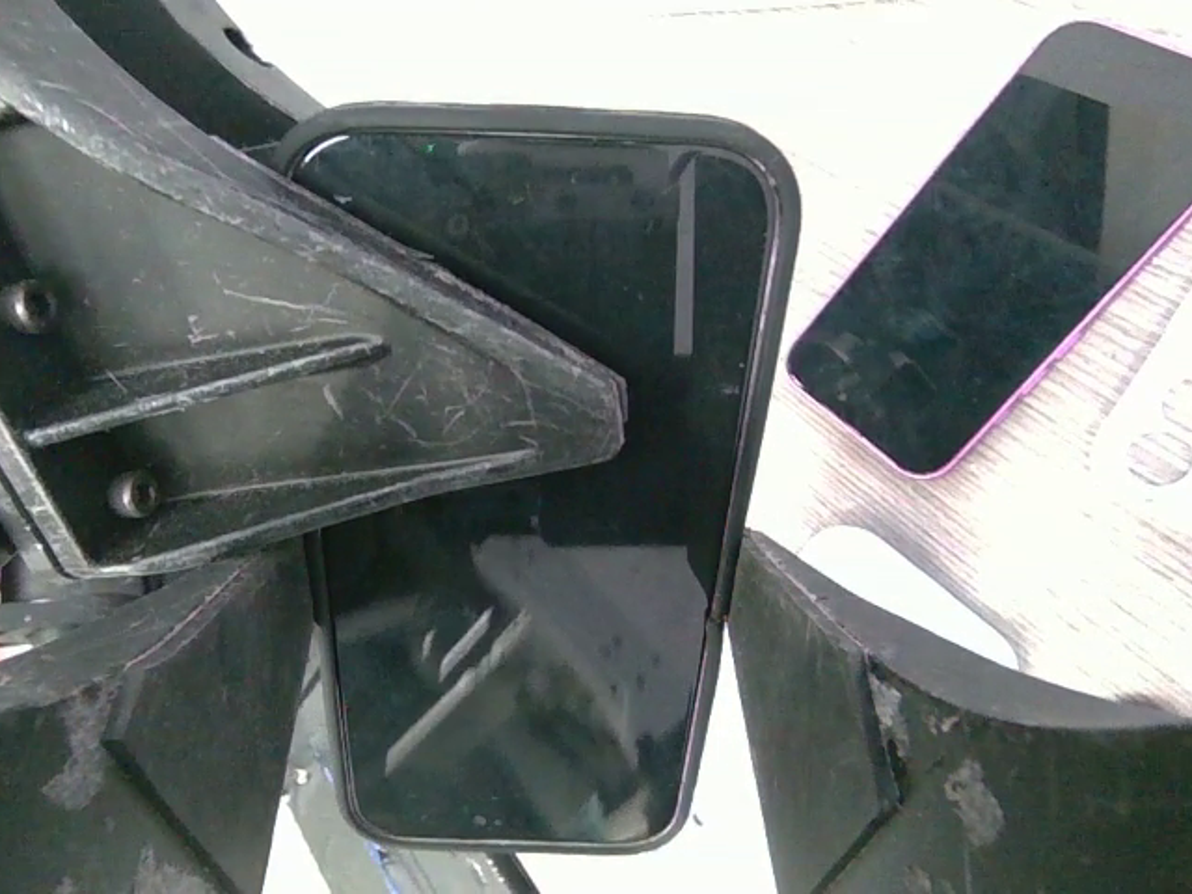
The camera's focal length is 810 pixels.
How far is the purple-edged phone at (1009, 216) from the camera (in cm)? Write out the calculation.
Real size ≈ 7.0 cm
Opposite edges: (947, 159), (1103, 303)
Size in pixels = √((1103 - 947)² + (303 - 159)²) = 212 px
Depth = focal length × real size / size in pixels = 810 × 7.0 / 212 = 26.7 cm
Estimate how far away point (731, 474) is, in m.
0.13
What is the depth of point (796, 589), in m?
0.11
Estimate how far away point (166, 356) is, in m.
0.11
